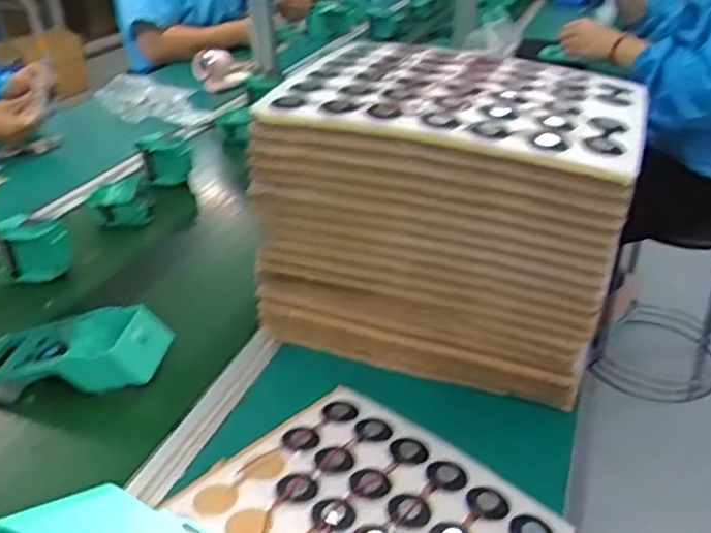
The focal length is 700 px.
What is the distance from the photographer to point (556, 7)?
195.7 cm

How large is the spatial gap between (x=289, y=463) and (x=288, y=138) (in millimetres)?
272

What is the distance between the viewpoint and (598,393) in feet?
5.94

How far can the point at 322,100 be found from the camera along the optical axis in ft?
1.97

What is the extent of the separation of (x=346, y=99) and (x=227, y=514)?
1.141 feet

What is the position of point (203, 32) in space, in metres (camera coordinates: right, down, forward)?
(-0.371, -0.570, 1.716)

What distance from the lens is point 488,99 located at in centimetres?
59.8

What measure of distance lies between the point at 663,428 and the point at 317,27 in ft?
5.03

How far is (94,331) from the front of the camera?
0.72m

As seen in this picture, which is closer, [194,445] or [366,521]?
[366,521]

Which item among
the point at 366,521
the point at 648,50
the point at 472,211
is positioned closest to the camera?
the point at 366,521

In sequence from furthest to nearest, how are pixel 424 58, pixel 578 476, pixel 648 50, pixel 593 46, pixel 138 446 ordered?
pixel 578 476
pixel 593 46
pixel 648 50
pixel 424 58
pixel 138 446

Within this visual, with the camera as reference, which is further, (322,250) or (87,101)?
(87,101)

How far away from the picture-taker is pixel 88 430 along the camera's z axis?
0.65 metres

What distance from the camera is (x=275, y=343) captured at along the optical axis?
0.72 m

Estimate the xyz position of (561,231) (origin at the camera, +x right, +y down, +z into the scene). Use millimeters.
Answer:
(165, -28, 554)

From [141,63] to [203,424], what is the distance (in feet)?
4.71

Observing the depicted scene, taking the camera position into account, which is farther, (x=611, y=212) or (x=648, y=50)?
(x=648, y=50)

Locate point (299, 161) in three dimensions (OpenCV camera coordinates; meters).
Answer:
(-0.049, -0.091, 0.611)

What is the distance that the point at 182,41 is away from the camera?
1721 millimetres

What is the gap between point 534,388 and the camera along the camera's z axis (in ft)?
2.07

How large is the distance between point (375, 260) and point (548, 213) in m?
0.16

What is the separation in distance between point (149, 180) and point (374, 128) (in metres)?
0.64
